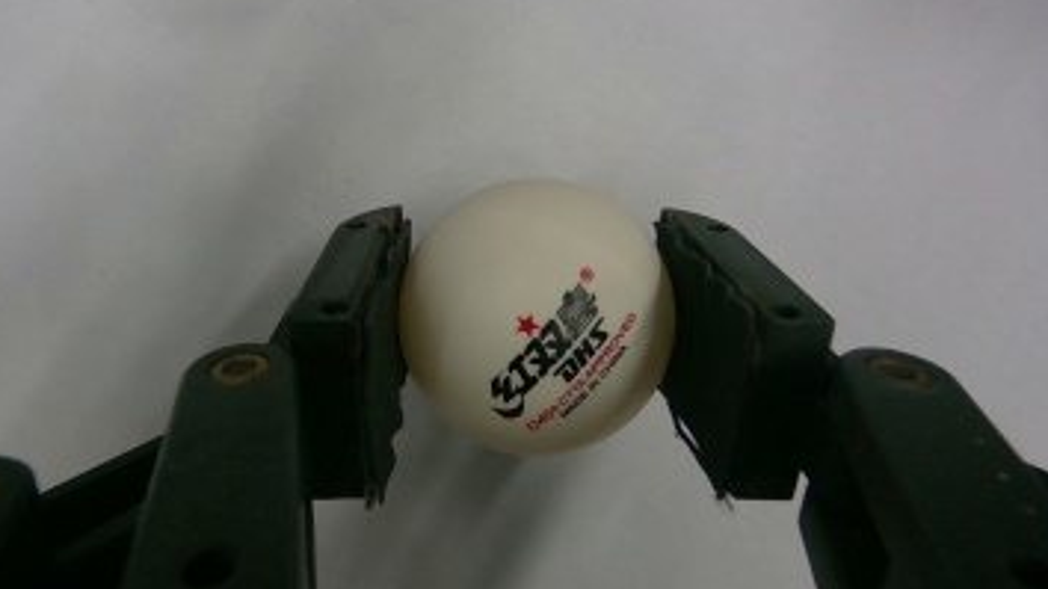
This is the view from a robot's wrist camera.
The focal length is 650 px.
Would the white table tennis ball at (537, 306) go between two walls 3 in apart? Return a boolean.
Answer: True
